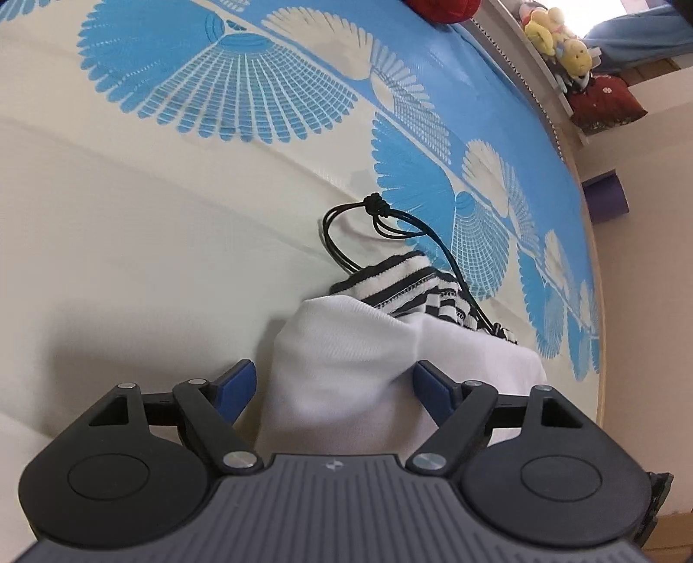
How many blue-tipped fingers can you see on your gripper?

I can see two blue-tipped fingers on my gripper.

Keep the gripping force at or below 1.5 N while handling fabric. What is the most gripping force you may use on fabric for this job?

1.5 N

Which is nearer to us in this shot, the bed sheet @ <129, 259> or point <186, 215>?

The bed sheet @ <129, 259> is closer to the camera.

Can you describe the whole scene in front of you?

I'm looking down at a bed covered in a white and blue patterned cloth, with a bunched-up white garment that has black-and-white striped trim and a black cord close to my gripper. Beyond the bed there are some yellow soft toys and a red item in the background, next to a plain wall.

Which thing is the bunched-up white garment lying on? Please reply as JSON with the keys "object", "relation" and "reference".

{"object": "white garment", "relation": "on", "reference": "patterned bed cover"}

